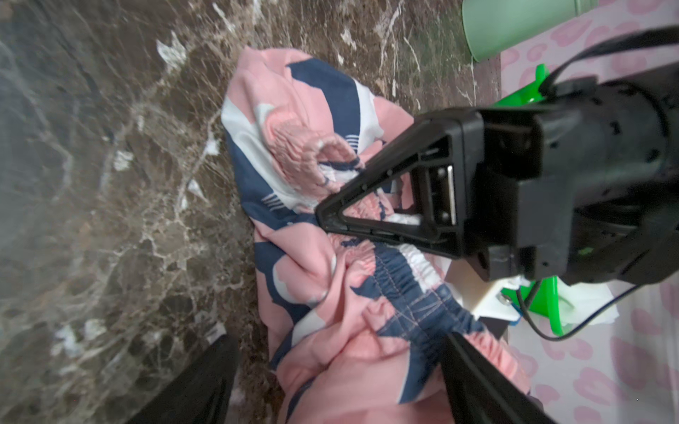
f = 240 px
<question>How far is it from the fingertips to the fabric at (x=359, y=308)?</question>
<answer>1.8 cm</answer>
